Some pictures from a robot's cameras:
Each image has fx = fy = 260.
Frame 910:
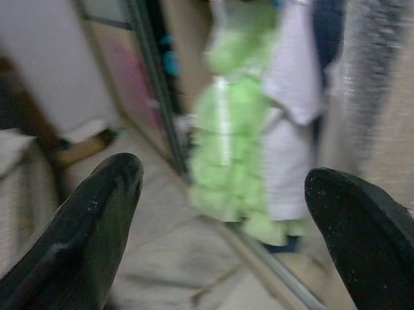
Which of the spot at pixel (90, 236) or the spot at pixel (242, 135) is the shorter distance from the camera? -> the spot at pixel (90, 236)
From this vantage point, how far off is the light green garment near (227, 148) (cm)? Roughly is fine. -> around 72 cm
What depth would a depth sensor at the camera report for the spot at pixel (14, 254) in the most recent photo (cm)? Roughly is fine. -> around 59 cm
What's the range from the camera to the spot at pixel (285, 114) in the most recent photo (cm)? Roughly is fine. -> around 48 cm
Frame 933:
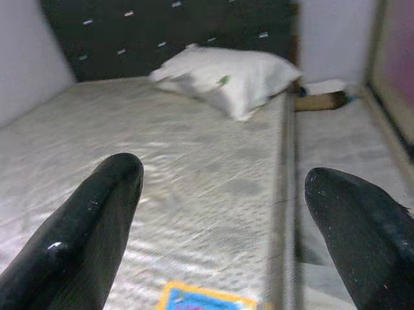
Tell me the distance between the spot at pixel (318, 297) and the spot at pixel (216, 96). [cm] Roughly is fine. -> around 74 cm
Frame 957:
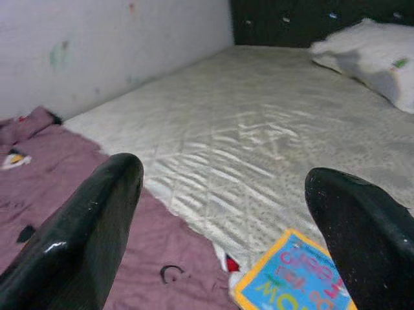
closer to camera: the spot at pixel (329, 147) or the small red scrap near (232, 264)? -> the small red scrap near (232, 264)
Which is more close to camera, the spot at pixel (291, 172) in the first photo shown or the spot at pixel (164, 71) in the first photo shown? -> the spot at pixel (291, 172) in the first photo shown
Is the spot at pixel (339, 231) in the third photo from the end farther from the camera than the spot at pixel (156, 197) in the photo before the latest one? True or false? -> false
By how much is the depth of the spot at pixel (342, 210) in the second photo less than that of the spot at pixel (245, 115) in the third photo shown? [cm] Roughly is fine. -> 89 cm
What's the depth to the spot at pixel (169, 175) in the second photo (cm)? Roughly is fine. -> around 75 cm
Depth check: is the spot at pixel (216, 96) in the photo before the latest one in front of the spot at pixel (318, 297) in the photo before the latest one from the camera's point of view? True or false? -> false
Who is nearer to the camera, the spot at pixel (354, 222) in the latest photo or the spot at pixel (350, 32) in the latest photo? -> the spot at pixel (354, 222) in the latest photo
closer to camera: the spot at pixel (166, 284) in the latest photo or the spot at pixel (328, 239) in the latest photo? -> the spot at pixel (328, 239) in the latest photo
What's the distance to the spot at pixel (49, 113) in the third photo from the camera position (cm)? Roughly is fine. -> around 108 cm
